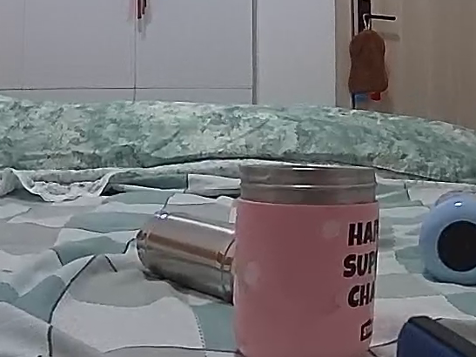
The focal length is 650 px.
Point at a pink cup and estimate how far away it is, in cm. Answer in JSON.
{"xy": [305, 224], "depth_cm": 33.2}
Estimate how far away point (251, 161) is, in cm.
113.1
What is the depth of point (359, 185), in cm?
34.4
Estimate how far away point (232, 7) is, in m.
2.28
